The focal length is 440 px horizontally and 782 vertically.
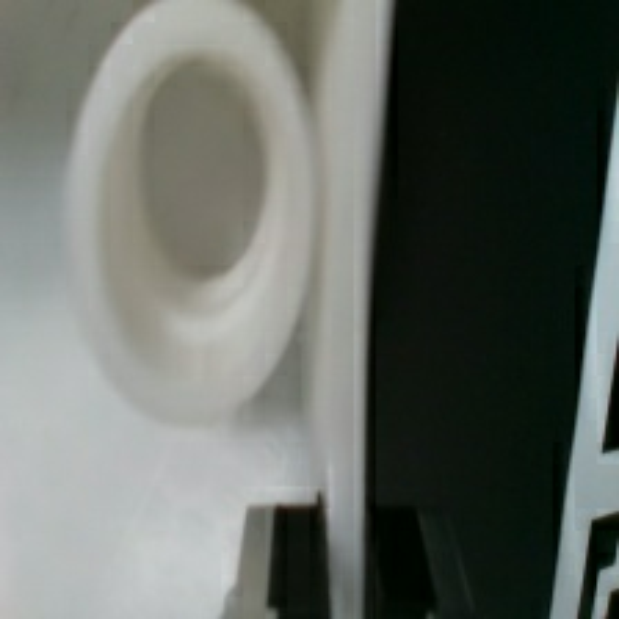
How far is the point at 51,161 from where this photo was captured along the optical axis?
0.079 meters

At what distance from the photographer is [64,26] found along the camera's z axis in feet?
0.249

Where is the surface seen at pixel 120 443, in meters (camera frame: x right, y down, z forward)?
(-0.041, 0.016, 0.092)

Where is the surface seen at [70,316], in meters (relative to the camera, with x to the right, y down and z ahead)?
(-0.047, 0.001, 0.085)

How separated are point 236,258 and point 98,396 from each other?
1.28 inches

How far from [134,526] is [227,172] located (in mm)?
49

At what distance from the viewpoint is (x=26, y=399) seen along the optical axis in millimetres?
86

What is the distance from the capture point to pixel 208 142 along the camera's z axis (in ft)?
0.274

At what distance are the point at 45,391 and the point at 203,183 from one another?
0.129ft

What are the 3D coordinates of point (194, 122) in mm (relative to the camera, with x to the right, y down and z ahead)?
(-22, -19, 82)

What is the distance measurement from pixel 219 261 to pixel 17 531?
0.053 meters

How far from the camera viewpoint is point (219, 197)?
8.6cm

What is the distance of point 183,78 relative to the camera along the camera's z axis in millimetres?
80

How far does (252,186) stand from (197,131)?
0.012 metres

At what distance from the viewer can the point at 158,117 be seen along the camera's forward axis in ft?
0.265

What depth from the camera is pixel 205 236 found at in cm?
8.6

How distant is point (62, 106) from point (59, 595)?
0.060 m

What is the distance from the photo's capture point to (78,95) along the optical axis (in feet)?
0.257
